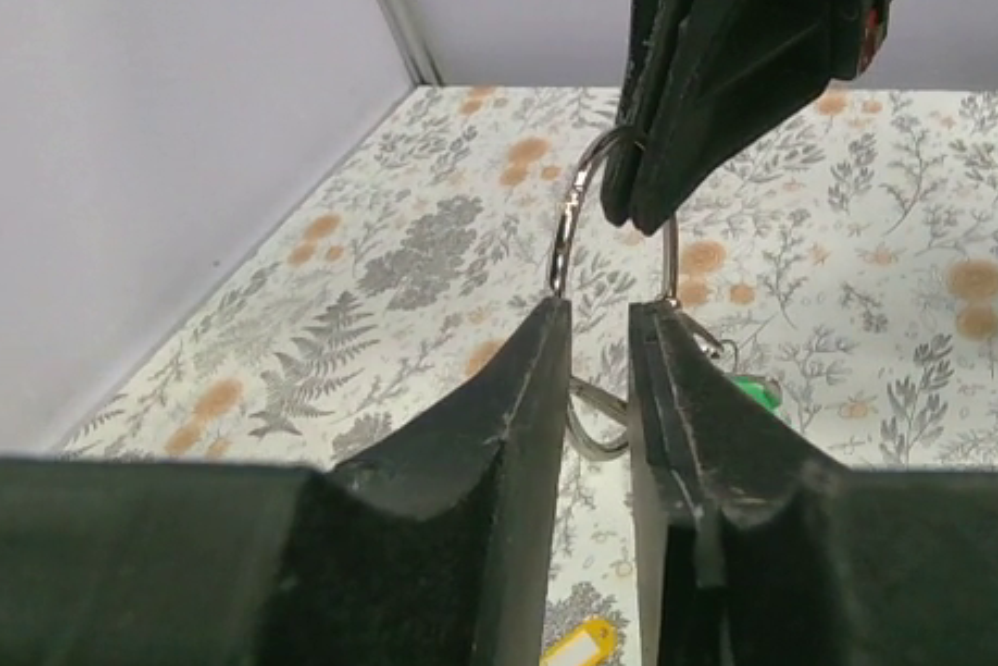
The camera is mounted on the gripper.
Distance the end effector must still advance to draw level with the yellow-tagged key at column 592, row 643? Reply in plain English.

Moving straight along its axis, the tool tip reaches the level of the yellow-tagged key at column 592, row 643 after 3 centimeters.

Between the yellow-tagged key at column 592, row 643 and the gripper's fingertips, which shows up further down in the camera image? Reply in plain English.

The yellow-tagged key at column 592, row 643 is further down in the camera image.

